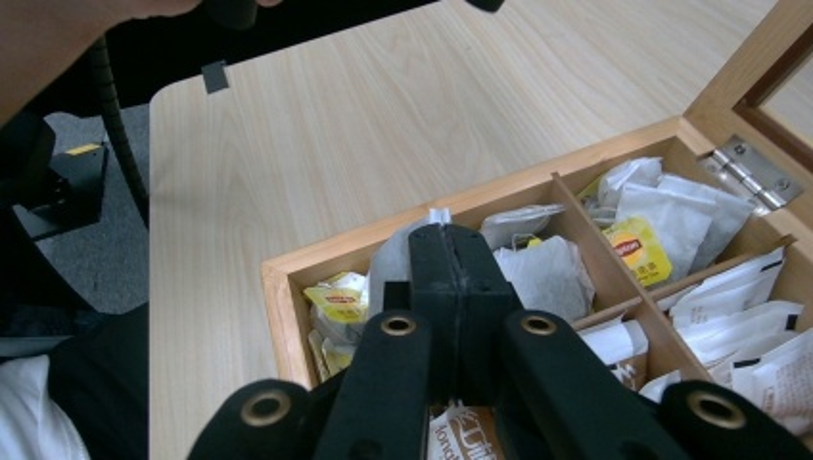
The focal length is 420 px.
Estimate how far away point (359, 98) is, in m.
0.365
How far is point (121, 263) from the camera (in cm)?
106.9
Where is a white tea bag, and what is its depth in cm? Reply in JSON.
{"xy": [543, 269], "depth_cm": 18.2}
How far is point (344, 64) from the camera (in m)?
0.395
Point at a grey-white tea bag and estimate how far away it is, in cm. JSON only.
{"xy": [679, 215], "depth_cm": 19.1}
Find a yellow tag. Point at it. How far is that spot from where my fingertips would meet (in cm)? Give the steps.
Where the fingertips would meet: pixel (438, 254), depth ≈ 11.2 cm
Yellow tag: pixel (336, 301), depth ≈ 20.0 cm
Forward = object depth - fingertip depth = 20.0 - 11.2 = 8.8 cm
Right of the fingertips ≈ -4.2 cm
Down from the fingertips ≈ 2.8 cm
Total distance = √(forward² + right² + down²) = √(8.8² + (-4.2)² + 2.8²) = 10.1 cm
